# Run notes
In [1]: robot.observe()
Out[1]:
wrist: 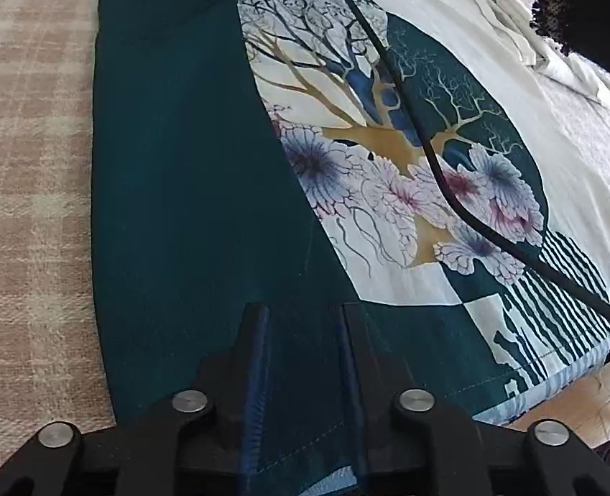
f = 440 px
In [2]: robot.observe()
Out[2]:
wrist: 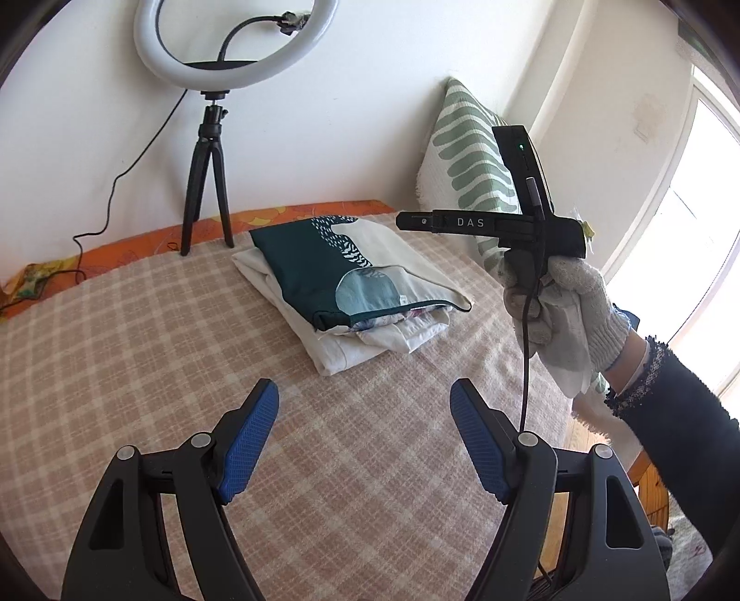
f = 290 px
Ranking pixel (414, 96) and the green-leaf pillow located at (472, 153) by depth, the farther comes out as the green-leaf pillow located at (472, 153).
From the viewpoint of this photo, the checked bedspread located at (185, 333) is 9.2 in away.
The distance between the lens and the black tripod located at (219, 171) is 11.4 in.
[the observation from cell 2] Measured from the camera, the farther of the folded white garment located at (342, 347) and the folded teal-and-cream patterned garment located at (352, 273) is the folded teal-and-cream patterned garment.
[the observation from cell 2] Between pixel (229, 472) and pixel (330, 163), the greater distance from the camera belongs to pixel (330, 163).
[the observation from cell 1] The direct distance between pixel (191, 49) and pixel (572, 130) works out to 13.4 in.
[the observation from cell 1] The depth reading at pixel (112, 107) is 6.1 in.
